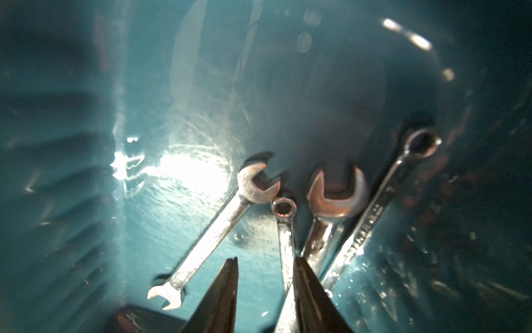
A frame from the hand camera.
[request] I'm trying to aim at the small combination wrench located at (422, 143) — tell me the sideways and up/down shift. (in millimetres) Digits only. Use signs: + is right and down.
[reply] 63, -61
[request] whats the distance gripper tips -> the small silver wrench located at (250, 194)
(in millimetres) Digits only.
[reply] 37
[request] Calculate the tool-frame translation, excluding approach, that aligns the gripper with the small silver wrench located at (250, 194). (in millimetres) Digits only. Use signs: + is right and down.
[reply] -7, -34
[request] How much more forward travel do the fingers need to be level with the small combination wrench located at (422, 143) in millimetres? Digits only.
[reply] 8
